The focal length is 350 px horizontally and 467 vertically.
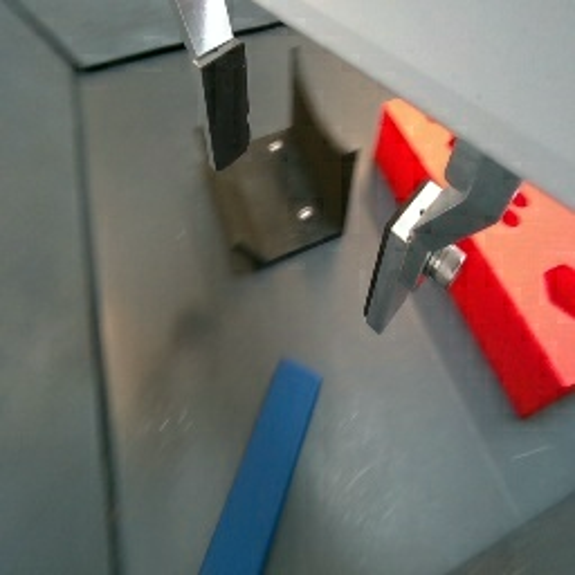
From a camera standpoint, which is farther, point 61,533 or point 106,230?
point 106,230

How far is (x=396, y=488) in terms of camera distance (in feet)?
0.775

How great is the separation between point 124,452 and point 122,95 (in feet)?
1.054

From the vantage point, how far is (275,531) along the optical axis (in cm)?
22.5

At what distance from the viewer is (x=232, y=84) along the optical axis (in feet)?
0.541

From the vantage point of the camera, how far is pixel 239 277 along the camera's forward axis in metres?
0.308

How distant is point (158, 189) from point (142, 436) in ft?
0.612

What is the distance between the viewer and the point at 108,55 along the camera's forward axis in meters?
0.435

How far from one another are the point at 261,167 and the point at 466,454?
0.852 ft

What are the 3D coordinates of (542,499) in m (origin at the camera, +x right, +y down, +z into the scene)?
(0.176, 0.107, 0.233)

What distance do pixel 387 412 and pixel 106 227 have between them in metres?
0.278

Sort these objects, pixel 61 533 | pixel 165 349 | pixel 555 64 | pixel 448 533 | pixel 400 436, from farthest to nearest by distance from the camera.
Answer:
pixel 165 349 > pixel 400 436 > pixel 448 533 > pixel 61 533 > pixel 555 64

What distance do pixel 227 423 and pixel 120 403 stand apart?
0.082m

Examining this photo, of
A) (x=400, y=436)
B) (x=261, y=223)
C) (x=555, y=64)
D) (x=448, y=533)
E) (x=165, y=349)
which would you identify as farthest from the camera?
(x=261, y=223)

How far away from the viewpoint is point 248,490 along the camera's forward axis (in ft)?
0.707

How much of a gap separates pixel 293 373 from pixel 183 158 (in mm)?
223

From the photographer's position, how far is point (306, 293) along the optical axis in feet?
0.989

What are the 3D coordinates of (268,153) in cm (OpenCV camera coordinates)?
(-1.3, -10.4, 36.4)

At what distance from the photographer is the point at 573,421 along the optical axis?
25.6 cm

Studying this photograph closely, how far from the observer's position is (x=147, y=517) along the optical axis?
228 mm

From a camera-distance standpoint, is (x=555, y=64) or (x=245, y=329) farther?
(x=245, y=329)

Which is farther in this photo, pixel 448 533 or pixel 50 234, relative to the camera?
pixel 50 234

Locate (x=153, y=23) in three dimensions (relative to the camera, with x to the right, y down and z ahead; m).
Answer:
(-0.162, -0.252, 0.442)
